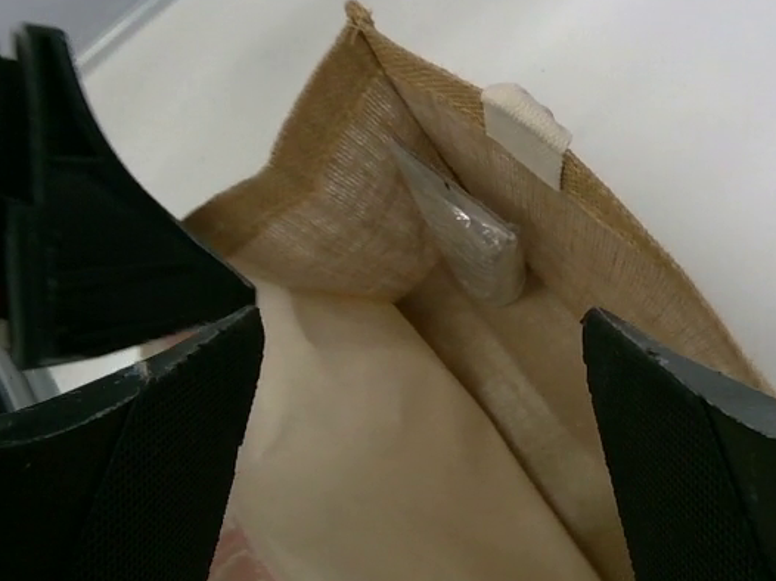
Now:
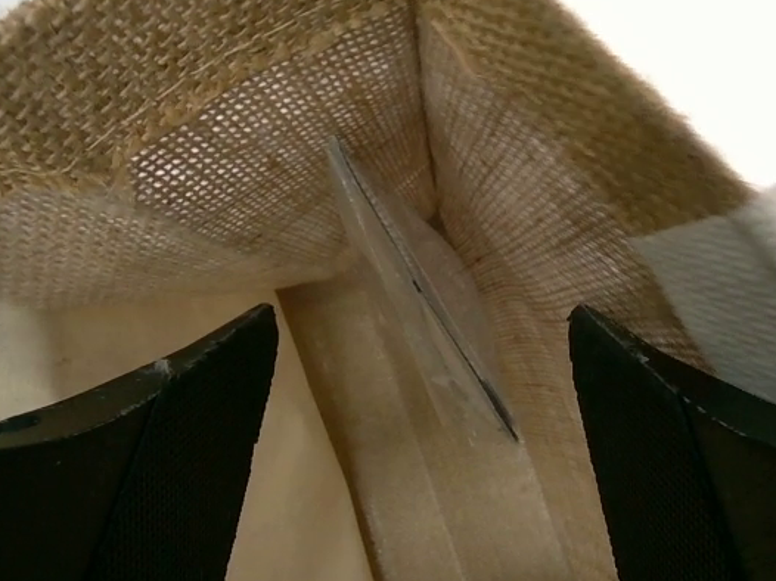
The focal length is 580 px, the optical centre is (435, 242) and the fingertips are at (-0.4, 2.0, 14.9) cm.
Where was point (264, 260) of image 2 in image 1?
[381, 242]
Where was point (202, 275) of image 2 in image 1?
[350, 257]
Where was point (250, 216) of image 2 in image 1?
[365, 206]
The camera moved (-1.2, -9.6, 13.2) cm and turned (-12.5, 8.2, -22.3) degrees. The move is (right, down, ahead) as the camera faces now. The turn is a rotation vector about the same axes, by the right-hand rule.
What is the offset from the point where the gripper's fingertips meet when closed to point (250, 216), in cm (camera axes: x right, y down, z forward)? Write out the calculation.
In image 1: (365, 206)
Lens distortion: small
Without the rotation = (365, 206) rotated by (12.5, -8.2, 22.3) degrees = (322, 33)
Shift in y = 33 − 216 = -183 px
Pixels from centre = 33 − 242 = -209 px
Depth = (focal length × move down − pixels from centre × move ahead) ÷ shift = (580 × (-9.6) − (-209) × 13.2) ÷ (-183) = (-5568 − (-2758.8)) ÷ (-183) = -2809.2 ÷ (-183) = 15.4 cm
Right of the camera = (x − centre x) × depth ÷ focal length = (250 − 435) × 15.4 ÷ 580 = -4.9 cm
Down from the camera = (y − centre y) × depth ÷ focal length = (216 − 242) × 15.4 ÷ 580 = -0.7 cm
Offset = (right, down, depth) − fingertips = (-4.9, -0.7, 15.4) − (-0.4, 2.0, 14.9) = (-4.5, -2.7, 0.5) cm
Between the fingers? no
